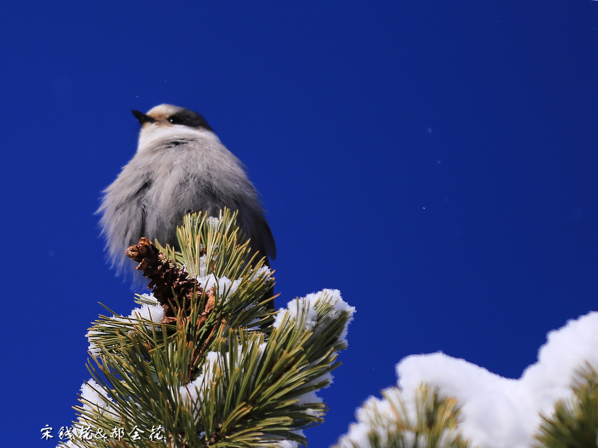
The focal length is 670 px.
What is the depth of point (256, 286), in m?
0.268
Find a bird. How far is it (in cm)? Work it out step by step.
Location: (179, 186)
Edges: (103, 192), (250, 183)
Apparent size = sqrt((250 - 103)^2 + (192 - 183)^2) = 147 px
True size ≈ 10.5 cm
Depth = focal length * true size / apparent size = 670 * 10.5 / 147 = 47.9 cm
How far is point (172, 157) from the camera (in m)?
0.479
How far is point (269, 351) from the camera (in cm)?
25.0
